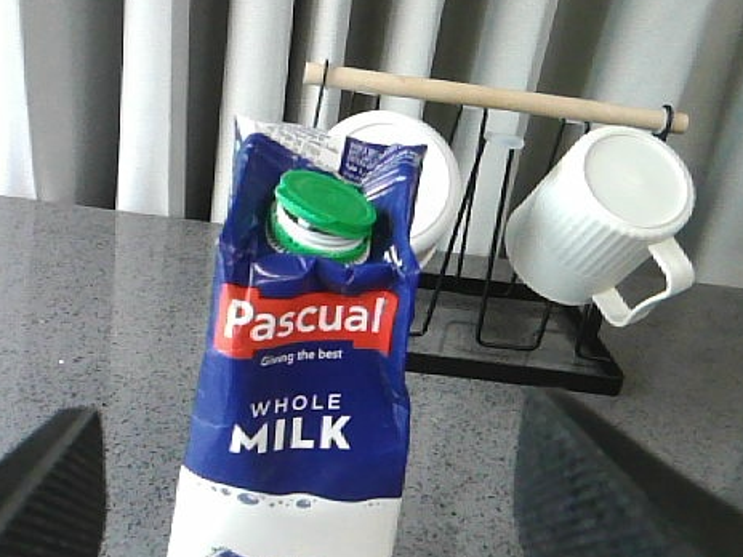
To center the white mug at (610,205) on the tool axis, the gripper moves 162 mm to the right and 57 mm down.
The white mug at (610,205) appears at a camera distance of 441 mm.
